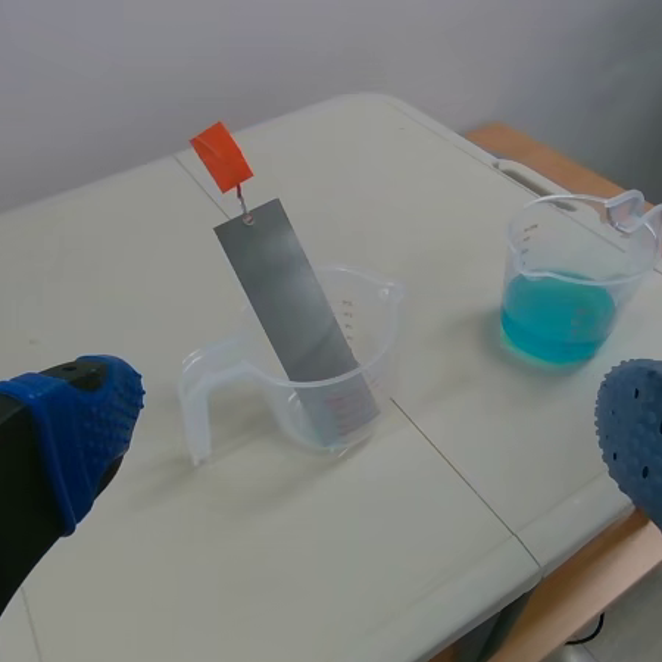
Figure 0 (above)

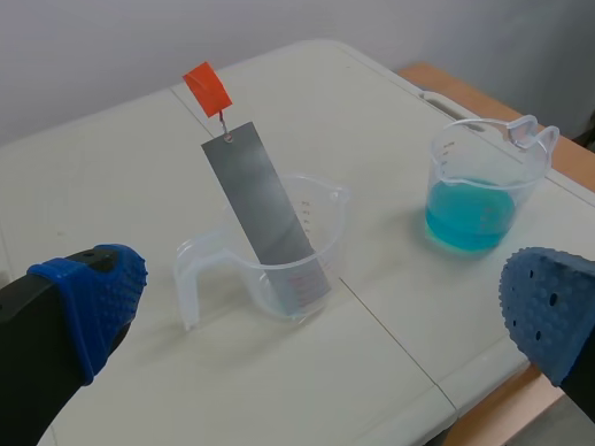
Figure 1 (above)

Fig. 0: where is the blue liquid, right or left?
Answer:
right
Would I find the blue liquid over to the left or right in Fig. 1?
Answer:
right
